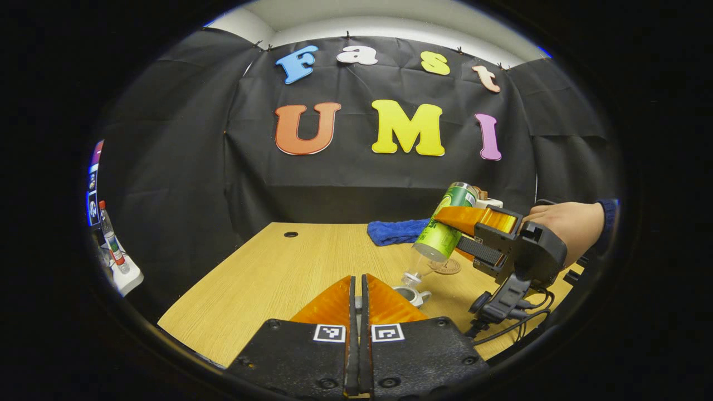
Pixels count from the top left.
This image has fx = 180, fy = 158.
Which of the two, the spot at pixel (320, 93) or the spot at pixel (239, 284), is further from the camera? The spot at pixel (320, 93).
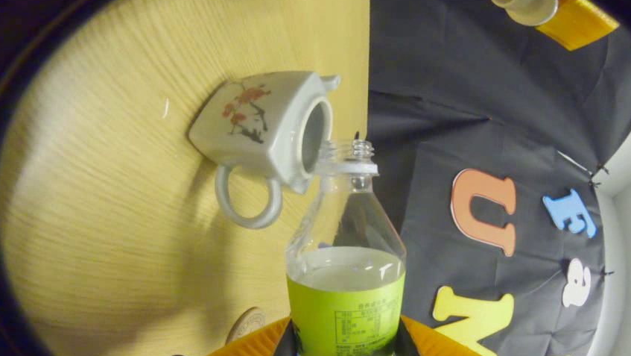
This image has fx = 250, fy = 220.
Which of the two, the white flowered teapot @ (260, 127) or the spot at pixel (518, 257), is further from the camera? The spot at pixel (518, 257).
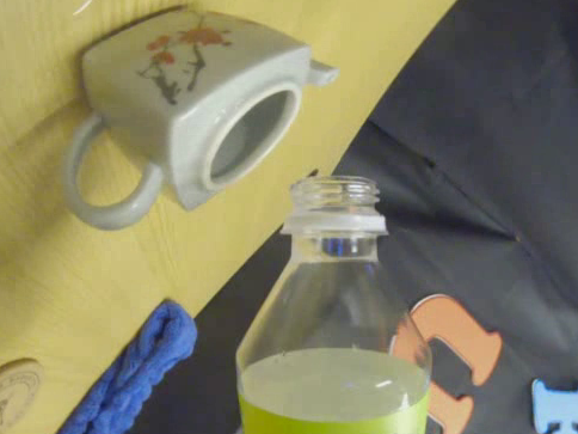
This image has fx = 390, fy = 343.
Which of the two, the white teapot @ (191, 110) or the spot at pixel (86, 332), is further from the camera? The spot at pixel (86, 332).
